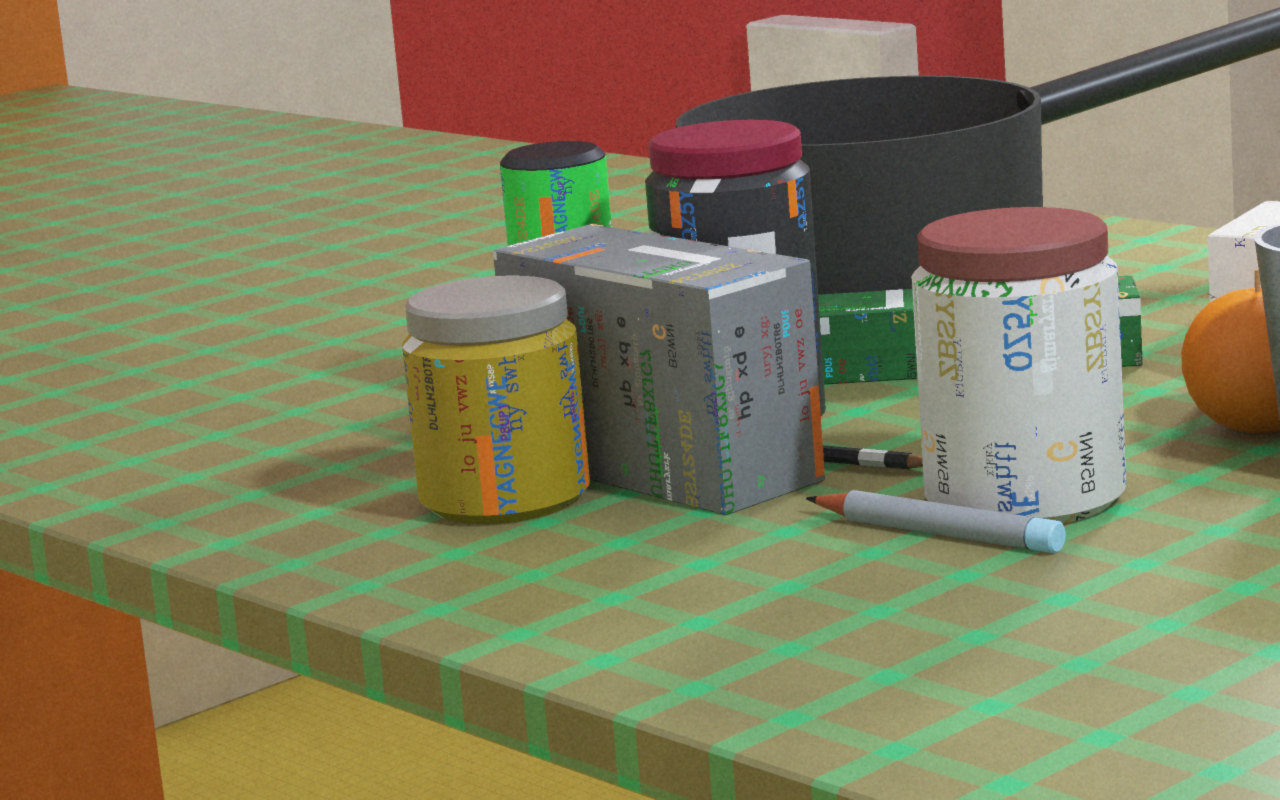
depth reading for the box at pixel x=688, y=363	1.33 metres.
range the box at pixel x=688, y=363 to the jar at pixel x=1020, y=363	0.16 metres.
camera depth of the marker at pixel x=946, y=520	1.28 metres.
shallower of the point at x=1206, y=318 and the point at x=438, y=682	The point at x=438, y=682.
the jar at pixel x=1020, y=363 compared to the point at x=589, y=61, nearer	The jar at pixel x=1020, y=363.
